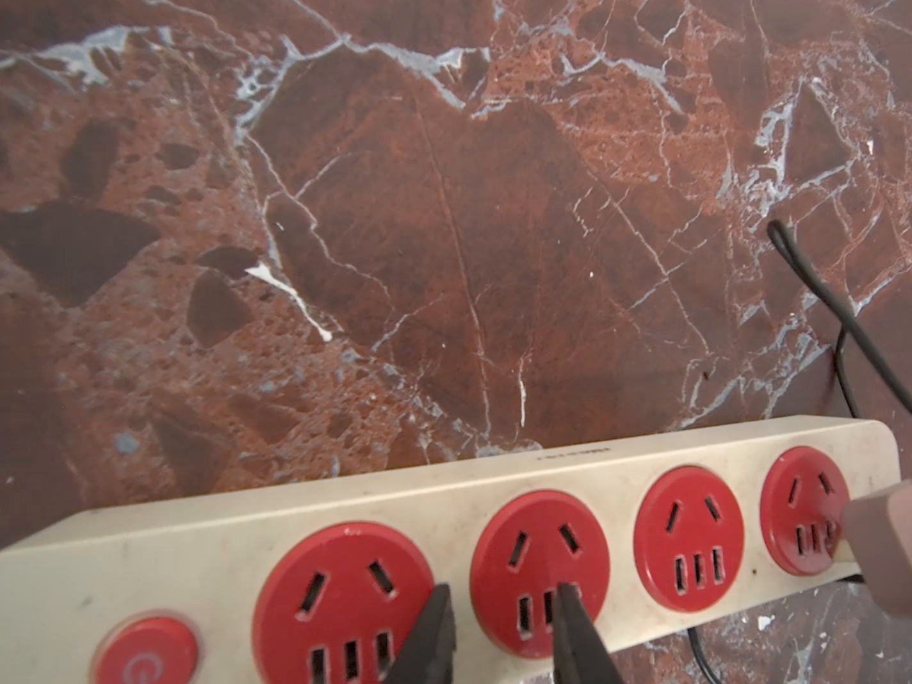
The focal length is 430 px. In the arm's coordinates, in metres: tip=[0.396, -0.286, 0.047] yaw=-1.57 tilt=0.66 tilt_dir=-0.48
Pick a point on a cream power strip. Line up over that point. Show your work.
Cream power strip: at (187, 551)
Going straight down, the gripper lands at: (493, 598)
Gap right in the image ~ -0.061 m
Gap up in the image ~ 0.016 m
Image right, in the arm's axes = (cos(yaw), sin(yaw)) = (cos(-1.57), sin(-1.57)) = (0.001, -1.000)
Image up, in the arm's axes = (-sin(yaw), cos(yaw)) = (1.000, 0.001)
Move = gap right * image right + gap up * image up = -0.061 * (0.001, -1.000) + 0.016 * (1.000, 0.001) = (0.016, 0.061) m
Goal = tip + move = (0.396, -0.286) + (0.016, 0.061) = (0.412, -0.225) m
Distance to move = sqrt(0.016**2 + 0.061**2) = 0.063 m
Lined up to begin with (within 0.02 m)? 0.063 >= 0.02, so no
